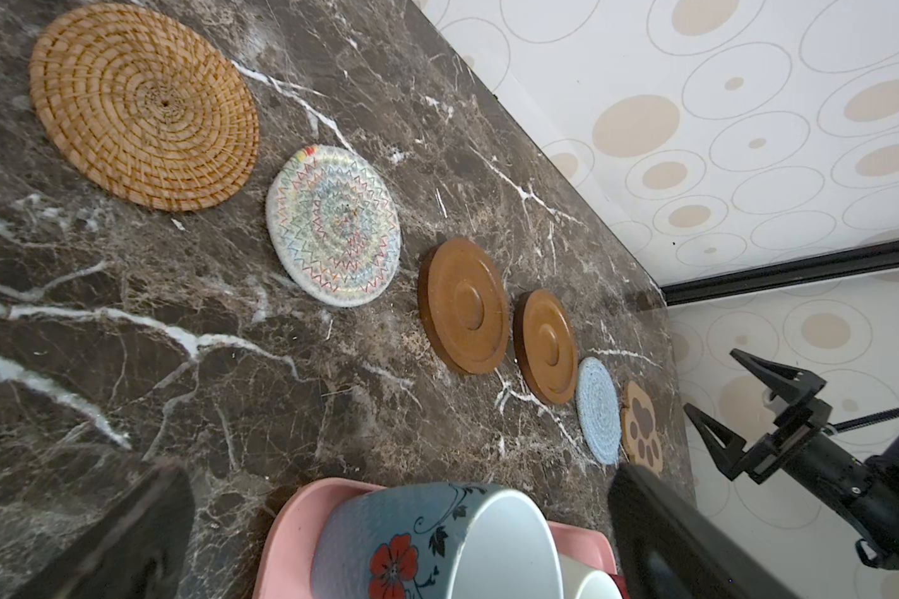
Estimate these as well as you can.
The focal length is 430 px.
What left/right and up/down correction puts the rattan coaster located at (144, 106) dead ahead of the jaws (cm)?
12.9 to the left, 5.2 up
Looking at the image, is the light blue cup situated on the gripper's left or right?
right
How much more forward travel do the fingers need to be level with the light blue cup (cm)? Digits only.
3.3
how far forward must the claw go to be level with the rattan coaster located at (144, 106)
(in cm) Digits only.
16.5
Along the gripper frame's vertical axis, how far is the light blue cup from where the gripper points (cm)?
8.0 down
